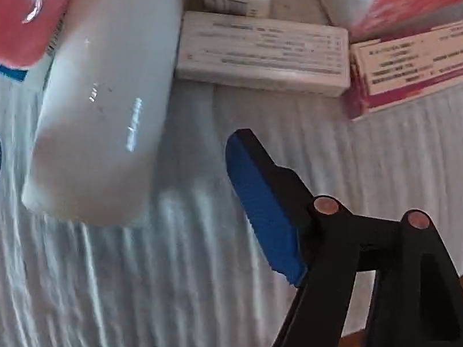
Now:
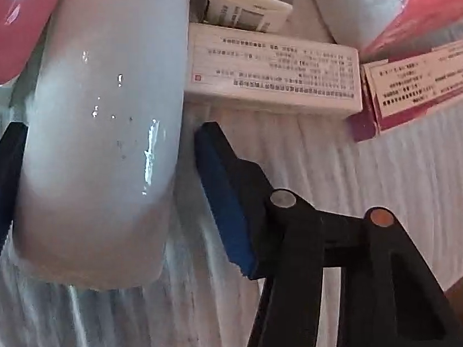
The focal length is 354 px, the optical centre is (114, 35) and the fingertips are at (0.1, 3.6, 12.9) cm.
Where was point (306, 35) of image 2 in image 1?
[300, 17]
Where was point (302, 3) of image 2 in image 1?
out of view
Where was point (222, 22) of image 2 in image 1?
[217, 9]
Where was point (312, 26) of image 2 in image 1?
[309, 8]
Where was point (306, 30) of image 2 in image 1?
[302, 13]
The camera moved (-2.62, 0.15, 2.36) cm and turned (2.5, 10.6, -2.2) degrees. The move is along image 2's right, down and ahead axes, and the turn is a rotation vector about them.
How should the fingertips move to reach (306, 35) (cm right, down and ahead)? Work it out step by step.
Same point in image 1: (300, 17)
Lens distortion: significant, but it mostly cancels in the depth
Corrected for the turn = (300, 17) rotated by (-2.5, -10.6, 2.2) degrees = (223, 39)
Disparity in x = 223 - 306 = -83 px
Pixels from centre = 223 - 114 = 109 px
Depth = (focal length * move right - pixels from centre * move ahead) / disparity = (354 * (-2.62) - 109 * 2.36) / (-83) = (-927.48 - 257.24) / (-83) = -1184.72 / (-83) = 14.3 cm
Right of the camera ≈ 8.7 cm
Down from the camera ≈ 0.0 cm
From the fingertips = (right, down, depth) - fingertips = (8.7, 0.0, 14.3) - (0.1, 3.6, 12.9) = (8.6, -3.6, 1.4) cm
Would closing now pinch that exact spot? no
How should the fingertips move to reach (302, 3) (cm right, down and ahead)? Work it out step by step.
Same point in image 1: out of view, so can't triangulate
Depth by eye ≈ 14.6 cm
Right of the camera ≈ 8.6 cm
Down from the camera ≈ -1.5 cm
From the fingertips = (right, down, depth) - fingertips = (8.6, -1.5, 14.6) - (0.1, 3.6, 12.9) = (8.5, -5.1, 1.7) cm
Would closing now pinch that exact spot? no
